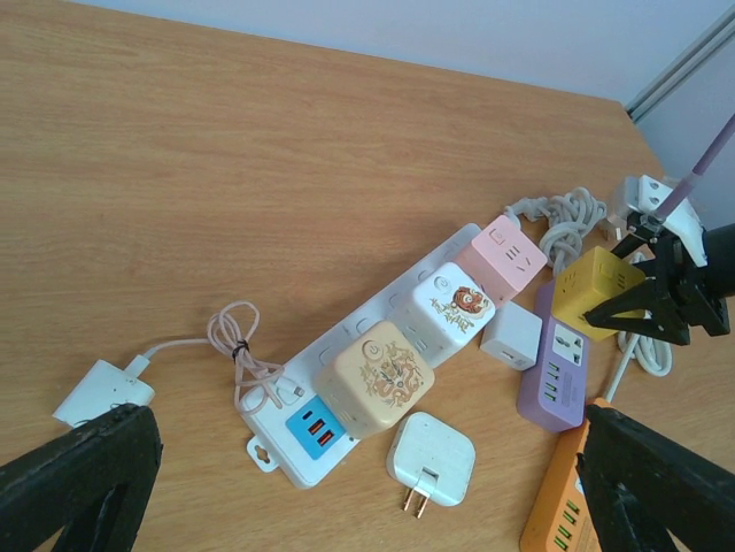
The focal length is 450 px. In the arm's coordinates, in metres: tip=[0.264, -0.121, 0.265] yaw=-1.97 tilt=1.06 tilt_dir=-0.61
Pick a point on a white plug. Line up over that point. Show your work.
White plug: at (106, 388)
Going straight down, the gripper lands at: (228, 515)
Error right in the picture: about -0.092 m
Error up in the picture: about 0.066 m
Picture right, in the arm's axes = (cos(yaw), sin(yaw)) = (cos(-1.97), sin(-1.97)) = (-0.389, -0.921)
Picture up, in the arm's axes = (-sin(yaw), cos(yaw)) = (0.921, -0.389)
Move = error right * picture right + error up * picture up = -0.092 * (-0.389, -0.921) + 0.066 * (0.921, -0.389) = (0.097, 0.059) m
New position = tip + move = (0.264, -0.121) + (0.097, 0.059) = (0.361, -0.062) m
Distance to move = sqrt(0.097^2 + 0.059^2) = 0.114 m
Lined up before moving (within 0.02 m)? 0.114 >= 0.02, so no
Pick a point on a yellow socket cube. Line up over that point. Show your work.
Yellow socket cube: at (598, 276)
Going straight down, the gripper lands at: (228, 515)
Error right in the picture: about 0.289 m
Error up in the picture: about 0.201 m
Picture right, in the arm's axes = (cos(yaw), sin(yaw)) = (cos(-1.97), sin(-1.97)) = (-0.389, -0.921)
Picture up, in the arm's axes = (-sin(yaw), cos(yaw)) = (0.921, -0.389)
Move = error right * picture right + error up * picture up = 0.289 * (-0.389, -0.921) + 0.201 * (0.921, -0.389) = (0.073, -0.344) m
New position = tip + move = (0.264, -0.121) + (0.073, -0.344) = (0.337, -0.465) m
Distance to move = sqrt(0.073^2 + (-0.344)^2) = 0.352 m
Lined up before moving (within 0.02 m)? 0.352 >= 0.02, so no
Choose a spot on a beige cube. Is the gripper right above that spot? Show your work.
Beige cube: at (373, 382)
Going straight down, the gripper lands at: (228, 515)
Error right in the picture: about 0.068 m
Error up in the picture: about 0.073 m
Picture right, in the arm's axes = (cos(yaw), sin(yaw)) = (cos(-1.97), sin(-1.97)) = (-0.389, -0.921)
Picture up, in the arm's axes = (-sin(yaw), cos(yaw)) = (0.921, -0.389)
Move = error right * picture right + error up * picture up = 0.068 * (-0.389, -0.921) + 0.073 * (0.921, -0.389) = (0.041, -0.091) m
New position = tip + move = (0.264, -0.121) + (0.041, -0.091) = (0.305, -0.212) m
Distance to move = sqrt(0.041^2 + (-0.091)^2) = 0.100 m
Lined up (within 0.02 m)? 0.100 >= 0.02, so no
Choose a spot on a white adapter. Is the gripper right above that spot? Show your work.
White adapter: at (430, 457)
Going straight down, the gripper lands at: (228, 515)
Error right in the picture: about 0.144 m
Error up in the picture: about 0.045 m
Picture right, in the arm's axes = (cos(yaw), sin(yaw)) = (cos(-1.97), sin(-1.97)) = (-0.389, -0.921)
Picture up, in the arm's axes = (-sin(yaw), cos(yaw)) = (0.921, -0.389)
Move = error right * picture right + error up * picture up = 0.144 * (-0.389, -0.921) + 0.045 * (0.921, -0.389) = (-0.015, -0.150) m
New position = tip + move = (0.264, -0.121) + (-0.015, -0.150) = (0.249, -0.271) m
Distance to move = sqrt((-0.015)^2 + (-0.150)^2) = 0.151 m
Lined up (within 0.02 m)? 0.151 >= 0.02, so no
